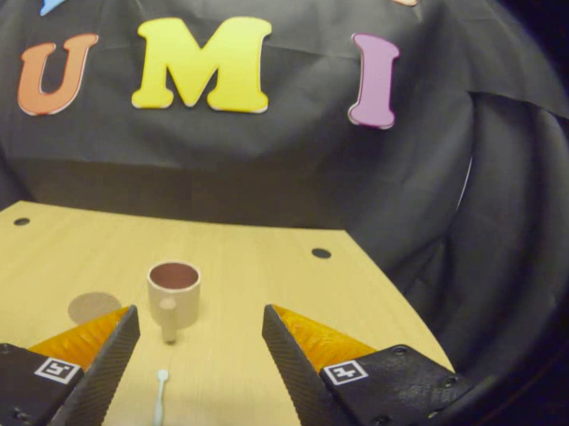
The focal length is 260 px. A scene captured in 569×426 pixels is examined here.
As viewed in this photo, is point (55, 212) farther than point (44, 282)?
Yes

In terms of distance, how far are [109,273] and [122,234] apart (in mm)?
173

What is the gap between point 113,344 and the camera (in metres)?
0.08

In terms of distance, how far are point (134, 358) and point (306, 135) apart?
0.64 m

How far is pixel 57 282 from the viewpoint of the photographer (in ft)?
1.03

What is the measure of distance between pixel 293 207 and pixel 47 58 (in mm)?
946

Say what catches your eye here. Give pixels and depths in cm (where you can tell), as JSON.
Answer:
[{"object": "pale toothbrush", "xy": [157, 415]}, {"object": "coaster", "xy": [93, 307], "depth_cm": 30.3}, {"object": "cup", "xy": [173, 294], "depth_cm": 28.9}]

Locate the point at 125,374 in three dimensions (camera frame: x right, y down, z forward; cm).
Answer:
(-17.6, 24.4, 21.8)

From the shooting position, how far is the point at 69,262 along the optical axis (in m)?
0.38

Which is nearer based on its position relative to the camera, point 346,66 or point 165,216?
point 346,66

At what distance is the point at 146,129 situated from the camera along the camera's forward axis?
55.9 centimetres

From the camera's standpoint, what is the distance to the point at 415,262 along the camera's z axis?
35.26 inches

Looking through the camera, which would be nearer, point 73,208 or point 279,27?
point 279,27

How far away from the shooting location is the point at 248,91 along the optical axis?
57.5cm

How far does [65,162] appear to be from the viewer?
0.52m

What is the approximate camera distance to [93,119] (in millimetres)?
508

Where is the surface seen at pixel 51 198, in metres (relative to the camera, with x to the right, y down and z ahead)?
(-0.718, -0.044, 0.555)

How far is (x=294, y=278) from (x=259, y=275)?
2.89 inches
